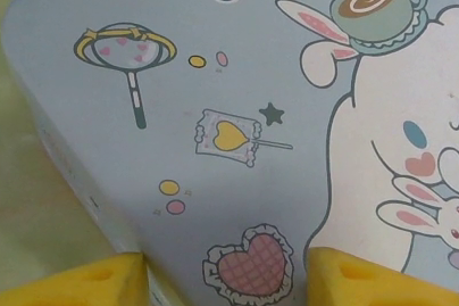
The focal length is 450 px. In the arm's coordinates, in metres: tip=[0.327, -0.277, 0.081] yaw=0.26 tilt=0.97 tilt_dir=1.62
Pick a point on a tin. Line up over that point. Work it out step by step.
Tin: pixel (310, 120)
Spot straight below the gripper: (224, 246)
Gap right in the image ≈ 0.022 m
Gap up in the image ≈ 0.031 m
Image right, in the arm's axes = (cos(yaw), sin(yaw)) = (cos(0.26), sin(0.26)) = (0.966, 0.257)
Image up, in the arm's axes = (-sin(yaw), cos(yaw)) = (-0.257, 0.966)
Move = gap right × image right + gap up × image up = 0.022 × (0.966, 0.257) + 0.031 × (-0.257, 0.966) = (0.013, 0.036) m
New position = tip + move = (0.327, -0.277) + (0.013, 0.036) = (0.340, -0.241) m
Distance to move = √(0.013² + 0.036²) = 0.038 m
Lined up before the move (within 0.02 m)? 0.038 ≥ 0.02, so no
